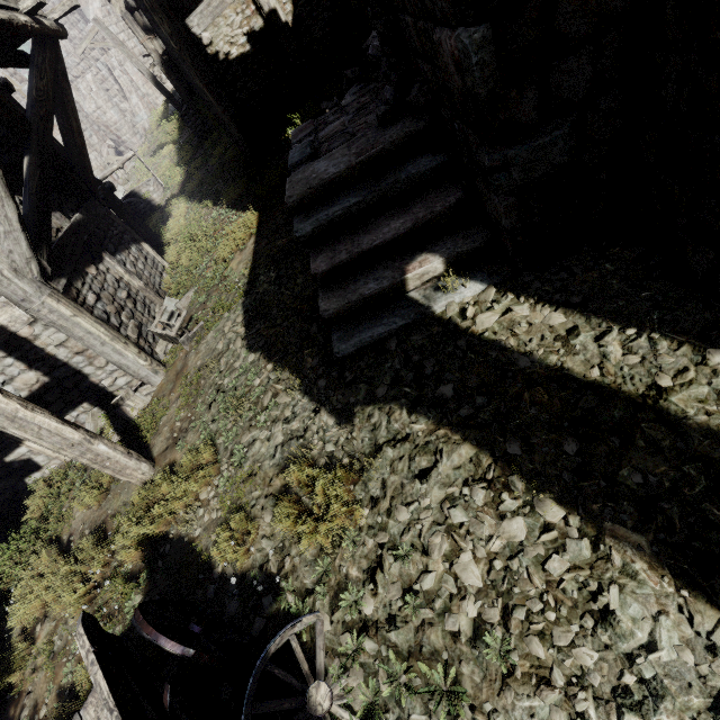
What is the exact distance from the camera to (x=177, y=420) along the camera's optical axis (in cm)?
616

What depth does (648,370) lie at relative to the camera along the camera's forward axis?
2.99 m

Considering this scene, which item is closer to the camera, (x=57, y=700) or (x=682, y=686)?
(x=682, y=686)

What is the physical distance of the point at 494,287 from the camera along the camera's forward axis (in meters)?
4.20

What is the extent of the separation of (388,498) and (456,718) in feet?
5.20

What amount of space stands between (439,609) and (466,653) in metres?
0.32

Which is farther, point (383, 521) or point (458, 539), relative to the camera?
point (383, 521)

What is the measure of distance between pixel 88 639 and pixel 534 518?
12.2 ft

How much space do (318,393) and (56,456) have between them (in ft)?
21.5

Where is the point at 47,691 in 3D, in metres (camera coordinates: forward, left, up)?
(4.52, 3.92, -4.16)

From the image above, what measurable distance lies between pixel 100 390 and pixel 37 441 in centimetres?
256

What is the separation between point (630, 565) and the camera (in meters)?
2.46

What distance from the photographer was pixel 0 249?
17.5 ft

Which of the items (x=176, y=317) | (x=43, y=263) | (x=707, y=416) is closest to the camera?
(x=707, y=416)

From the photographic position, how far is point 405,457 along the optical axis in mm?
3688

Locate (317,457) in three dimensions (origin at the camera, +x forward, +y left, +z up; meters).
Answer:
(4.25, 0.50, -1.15)

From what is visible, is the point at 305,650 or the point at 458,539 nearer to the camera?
the point at 458,539

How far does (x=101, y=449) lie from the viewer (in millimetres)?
5215

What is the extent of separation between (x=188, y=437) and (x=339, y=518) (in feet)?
11.1

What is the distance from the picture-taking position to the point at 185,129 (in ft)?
62.1

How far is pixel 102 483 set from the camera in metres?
6.11

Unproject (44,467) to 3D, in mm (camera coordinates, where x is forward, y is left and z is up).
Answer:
(7645, 6701, -2281)

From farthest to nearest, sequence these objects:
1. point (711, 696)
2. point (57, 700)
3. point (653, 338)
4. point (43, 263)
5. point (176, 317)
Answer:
point (176, 317) > point (43, 263) > point (57, 700) > point (653, 338) > point (711, 696)
